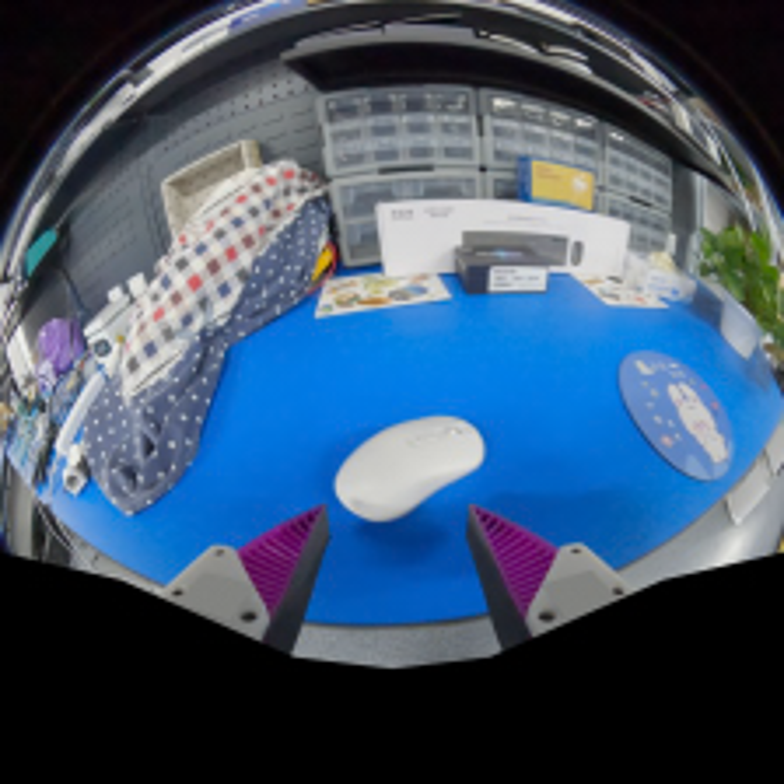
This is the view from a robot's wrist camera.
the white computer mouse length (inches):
4
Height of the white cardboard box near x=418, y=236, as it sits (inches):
5
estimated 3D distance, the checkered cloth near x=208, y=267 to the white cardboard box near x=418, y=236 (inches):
13
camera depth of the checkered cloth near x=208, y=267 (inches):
14
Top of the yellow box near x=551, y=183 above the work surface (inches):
9
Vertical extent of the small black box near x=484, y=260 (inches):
3
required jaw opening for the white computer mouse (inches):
2
